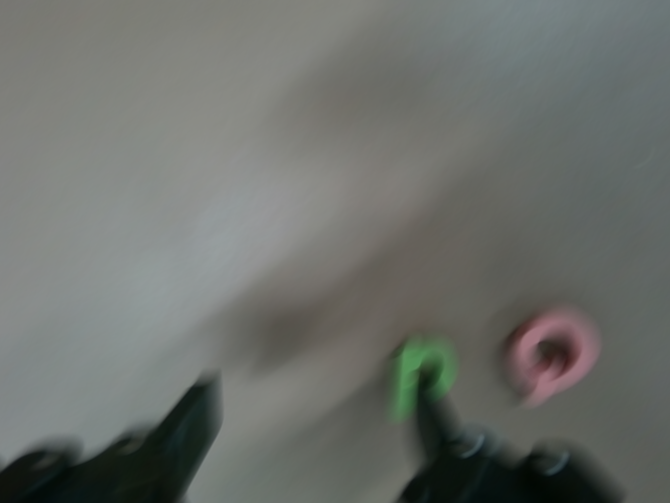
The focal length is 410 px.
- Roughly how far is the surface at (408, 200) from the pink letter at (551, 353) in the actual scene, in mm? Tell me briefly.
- About 92 millimetres, straight-line.
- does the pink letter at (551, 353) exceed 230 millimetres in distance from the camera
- No.
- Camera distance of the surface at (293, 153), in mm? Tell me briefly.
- I'd estimate 163 millimetres.
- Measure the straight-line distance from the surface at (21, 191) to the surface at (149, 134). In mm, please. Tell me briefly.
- About 61 millimetres, straight-line.
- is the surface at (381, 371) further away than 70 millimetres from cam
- Yes.
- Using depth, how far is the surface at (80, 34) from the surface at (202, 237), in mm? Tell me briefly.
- Around 90 millimetres, point to point.
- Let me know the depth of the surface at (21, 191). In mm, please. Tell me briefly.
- The camera is 169 millimetres from the surface at (21, 191).
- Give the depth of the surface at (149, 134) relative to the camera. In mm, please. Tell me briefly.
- I'd estimate 163 millimetres.
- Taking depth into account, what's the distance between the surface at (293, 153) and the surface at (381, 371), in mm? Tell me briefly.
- Around 102 millimetres.
